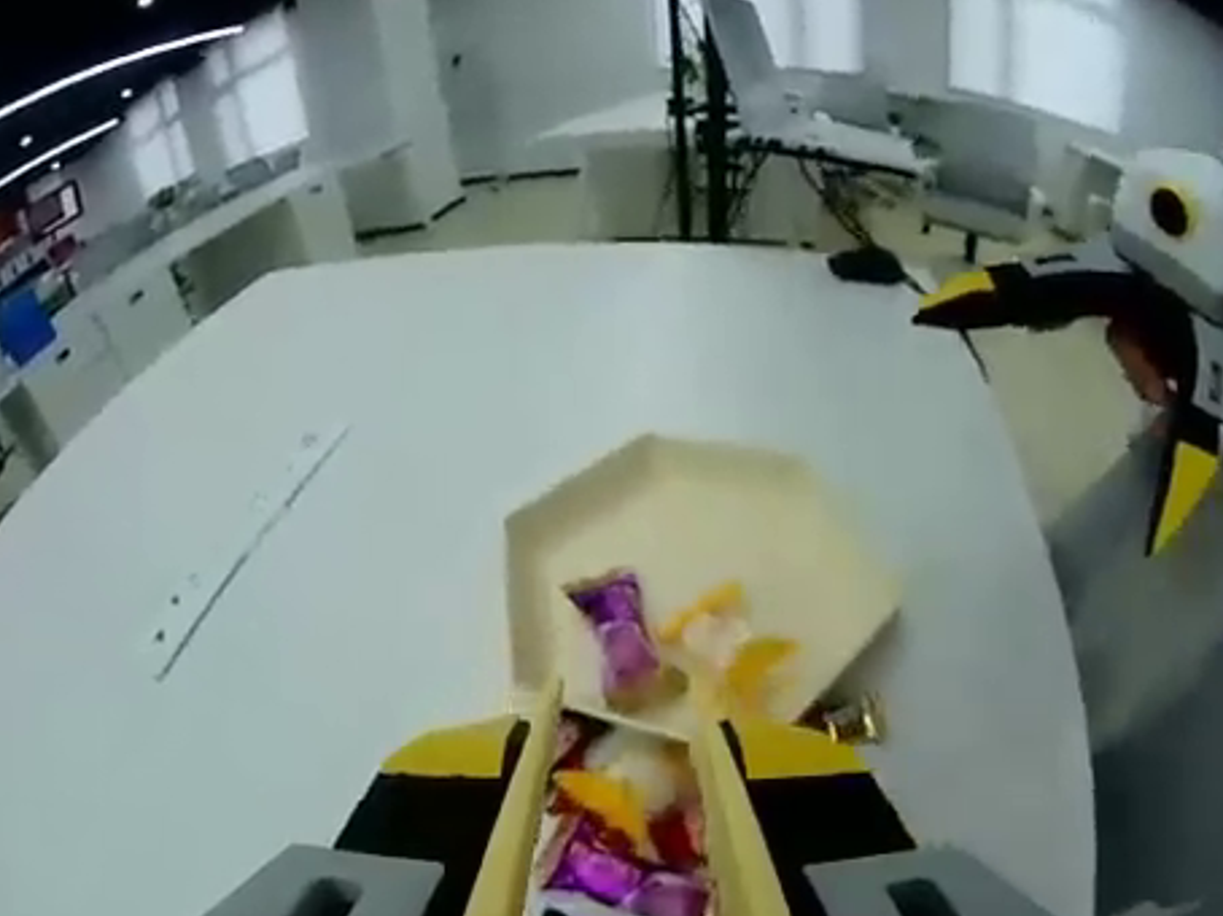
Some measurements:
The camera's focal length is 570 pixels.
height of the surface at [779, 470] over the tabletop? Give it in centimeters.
Approx. 2.4 centimetres.
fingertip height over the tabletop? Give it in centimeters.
Approx. 14.7 centimetres.
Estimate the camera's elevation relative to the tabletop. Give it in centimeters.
Approx. 26.7 centimetres.
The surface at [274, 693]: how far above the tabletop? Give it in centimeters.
Approx. 0.0 centimetres.
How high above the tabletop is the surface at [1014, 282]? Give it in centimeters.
Approx. 17.2 centimetres.
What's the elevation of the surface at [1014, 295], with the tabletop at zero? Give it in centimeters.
Approx. 16.6 centimetres.
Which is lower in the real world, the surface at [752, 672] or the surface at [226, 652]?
The surface at [226, 652].
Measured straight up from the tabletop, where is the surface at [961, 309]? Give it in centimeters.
Approx. 15.2 centimetres.
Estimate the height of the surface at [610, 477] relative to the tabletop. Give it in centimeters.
Approx. 2.2 centimetres.
